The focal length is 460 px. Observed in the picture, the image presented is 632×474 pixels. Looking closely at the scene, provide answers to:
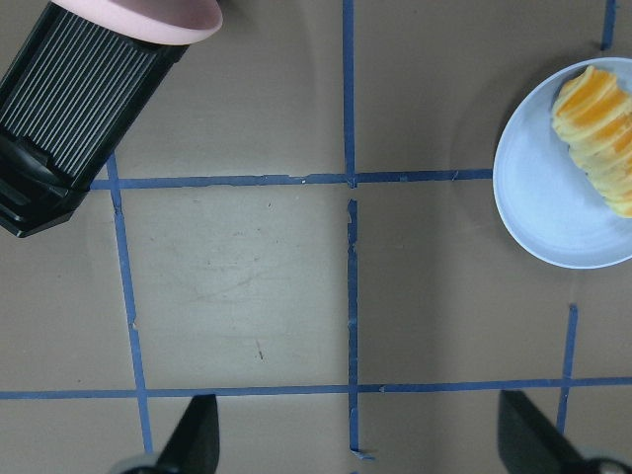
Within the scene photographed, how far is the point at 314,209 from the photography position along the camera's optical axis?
0.467 metres

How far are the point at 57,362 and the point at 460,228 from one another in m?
0.462

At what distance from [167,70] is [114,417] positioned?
1.268ft

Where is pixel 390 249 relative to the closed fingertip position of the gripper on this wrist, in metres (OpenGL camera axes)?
(0.063, 0.047, -0.317)

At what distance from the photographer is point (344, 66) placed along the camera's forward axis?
0.433m

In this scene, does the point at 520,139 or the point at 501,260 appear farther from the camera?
the point at 501,260

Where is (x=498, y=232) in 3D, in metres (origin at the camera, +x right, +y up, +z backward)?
(0.186, 0.007, -0.474)

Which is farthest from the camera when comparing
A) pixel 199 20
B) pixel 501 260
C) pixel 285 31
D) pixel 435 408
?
pixel 435 408

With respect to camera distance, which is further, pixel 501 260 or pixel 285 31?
pixel 501 260

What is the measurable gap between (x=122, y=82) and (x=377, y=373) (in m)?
0.396

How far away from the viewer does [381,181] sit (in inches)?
18.12

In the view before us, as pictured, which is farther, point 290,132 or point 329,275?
point 329,275

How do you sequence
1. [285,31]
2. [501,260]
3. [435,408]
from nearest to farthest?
[285,31], [501,260], [435,408]

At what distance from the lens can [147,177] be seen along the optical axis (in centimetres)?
45.8

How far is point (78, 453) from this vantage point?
53.7cm

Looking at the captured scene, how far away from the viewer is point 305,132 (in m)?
0.448

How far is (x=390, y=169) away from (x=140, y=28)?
0.259m

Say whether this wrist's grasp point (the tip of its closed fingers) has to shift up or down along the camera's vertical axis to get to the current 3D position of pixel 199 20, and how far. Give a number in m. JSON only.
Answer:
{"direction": "up", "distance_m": 0.217}

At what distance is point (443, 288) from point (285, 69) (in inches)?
10.83

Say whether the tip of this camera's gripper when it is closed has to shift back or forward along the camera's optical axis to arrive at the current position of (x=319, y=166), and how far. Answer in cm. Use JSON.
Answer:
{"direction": "forward", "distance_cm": 29.6}

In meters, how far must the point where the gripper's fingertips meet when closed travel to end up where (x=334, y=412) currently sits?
0.390

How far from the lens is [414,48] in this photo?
43.0 cm

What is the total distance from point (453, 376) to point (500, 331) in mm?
72

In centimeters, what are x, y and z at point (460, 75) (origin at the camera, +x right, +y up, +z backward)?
(13.5, 15.6, -43.6)

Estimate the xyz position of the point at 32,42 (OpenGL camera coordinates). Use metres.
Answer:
(-0.263, 0.180, -0.417)

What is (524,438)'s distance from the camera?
0.411 feet

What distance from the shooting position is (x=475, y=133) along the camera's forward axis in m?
0.449
